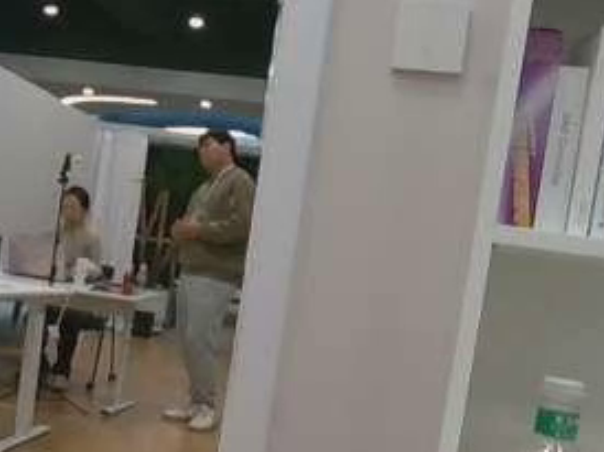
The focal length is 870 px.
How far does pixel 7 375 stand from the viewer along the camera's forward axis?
16.638 feet

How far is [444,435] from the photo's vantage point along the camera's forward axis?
854mm

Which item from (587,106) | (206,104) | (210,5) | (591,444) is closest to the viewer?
(587,106)

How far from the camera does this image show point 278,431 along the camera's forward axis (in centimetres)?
112.3

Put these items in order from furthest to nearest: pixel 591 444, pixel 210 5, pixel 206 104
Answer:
pixel 210 5 → pixel 206 104 → pixel 591 444

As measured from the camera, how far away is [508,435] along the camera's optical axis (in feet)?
3.56

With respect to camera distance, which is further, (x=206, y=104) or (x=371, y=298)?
(x=206, y=104)

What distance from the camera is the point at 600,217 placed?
910mm

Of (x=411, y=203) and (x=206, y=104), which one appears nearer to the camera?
(x=411, y=203)

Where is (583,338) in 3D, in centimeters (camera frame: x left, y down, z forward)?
(-33.7, 13.9, 108.5)

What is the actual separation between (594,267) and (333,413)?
1.187 ft

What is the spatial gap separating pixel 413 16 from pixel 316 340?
421 mm

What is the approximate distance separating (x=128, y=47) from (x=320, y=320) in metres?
5.91

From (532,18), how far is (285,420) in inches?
22.75

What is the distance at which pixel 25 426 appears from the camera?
3.75 m

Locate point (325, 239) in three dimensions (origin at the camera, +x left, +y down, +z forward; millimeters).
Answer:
(-27, 19, 1129)

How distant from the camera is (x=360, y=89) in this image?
113.4 centimetres

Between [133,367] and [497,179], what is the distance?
564.5 centimetres

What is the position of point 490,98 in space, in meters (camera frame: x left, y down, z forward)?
(-0.225, -0.153, 1.114)

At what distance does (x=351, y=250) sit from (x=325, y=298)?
2.77 inches

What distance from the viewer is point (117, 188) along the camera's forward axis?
5.70 metres

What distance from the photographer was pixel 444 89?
1123 mm
